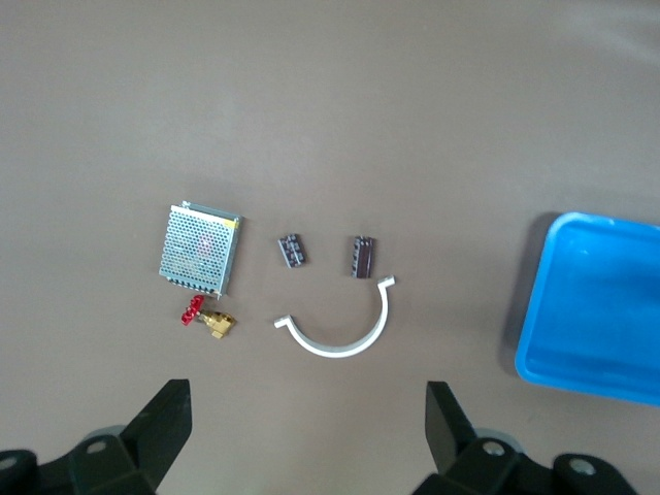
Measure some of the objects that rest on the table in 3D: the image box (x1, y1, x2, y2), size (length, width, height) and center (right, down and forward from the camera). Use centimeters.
brass valve: [182, 295, 235, 339]; [7.4, 4.3, 3.8]; [-19.1, 11.1, 63.4] cm
white curved handle: [274, 275, 395, 358]; [19.5, 9.6, 2.3]; [2.2, 12.1, 62.9] cm

